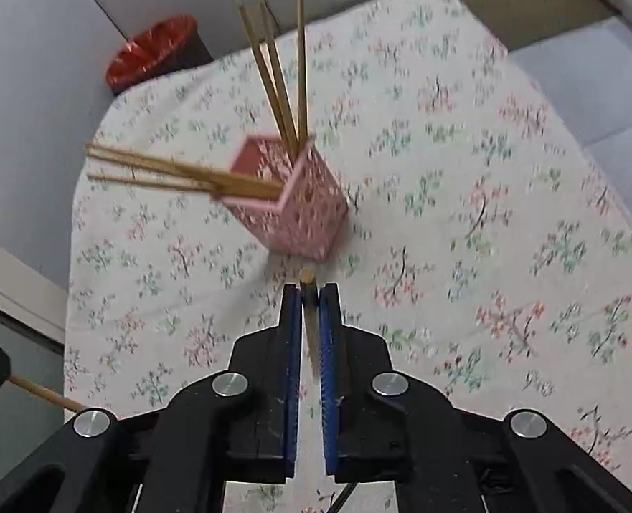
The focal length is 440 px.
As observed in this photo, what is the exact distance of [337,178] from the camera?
0.464 meters

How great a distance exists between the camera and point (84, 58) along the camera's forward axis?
87.5cm

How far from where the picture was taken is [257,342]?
0.104m

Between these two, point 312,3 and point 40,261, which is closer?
point 40,261

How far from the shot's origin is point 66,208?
0.743 meters

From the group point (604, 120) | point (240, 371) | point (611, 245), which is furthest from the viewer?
point (604, 120)

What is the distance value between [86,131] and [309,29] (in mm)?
551

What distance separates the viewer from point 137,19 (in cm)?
102.6

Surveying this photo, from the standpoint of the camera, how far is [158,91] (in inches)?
26.06

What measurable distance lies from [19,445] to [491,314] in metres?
0.514

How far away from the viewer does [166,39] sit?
38.76 inches

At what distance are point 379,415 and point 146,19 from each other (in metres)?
1.259

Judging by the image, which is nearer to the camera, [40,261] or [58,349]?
[58,349]

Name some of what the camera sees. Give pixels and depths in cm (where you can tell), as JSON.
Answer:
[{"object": "floral tablecloth", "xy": [491, 224], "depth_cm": 36.5}, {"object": "red-lined bin", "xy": [151, 54]}, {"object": "pink perforated holder", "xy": [296, 200], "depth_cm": 36.1}]

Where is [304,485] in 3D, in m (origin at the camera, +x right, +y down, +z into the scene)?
(-0.009, 0.186, 0.323)

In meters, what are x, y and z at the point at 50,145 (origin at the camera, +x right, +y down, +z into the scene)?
(-0.518, -0.198, 0.730)

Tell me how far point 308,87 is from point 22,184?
0.526 metres

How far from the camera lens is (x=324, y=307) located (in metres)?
0.118
